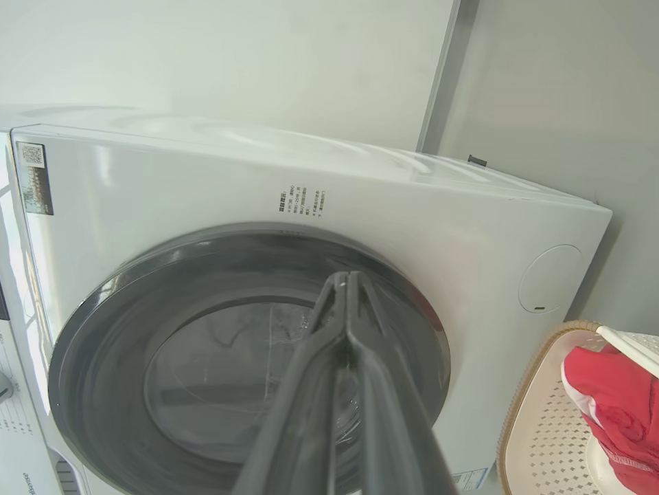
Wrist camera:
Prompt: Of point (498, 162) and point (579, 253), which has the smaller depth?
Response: point (579, 253)

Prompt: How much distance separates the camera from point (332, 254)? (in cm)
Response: 38.9 centimeters

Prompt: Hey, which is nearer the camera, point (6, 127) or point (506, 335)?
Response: point (6, 127)

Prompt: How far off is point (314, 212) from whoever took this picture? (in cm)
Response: 38.8 centimeters

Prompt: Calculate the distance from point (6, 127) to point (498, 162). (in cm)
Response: 83.9 centimeters

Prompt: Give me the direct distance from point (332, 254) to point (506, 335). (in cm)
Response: 31.5 centimeters

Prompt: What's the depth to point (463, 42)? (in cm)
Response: 98.0 centimeters

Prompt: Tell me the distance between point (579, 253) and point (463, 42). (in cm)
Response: 79.5 centimeters

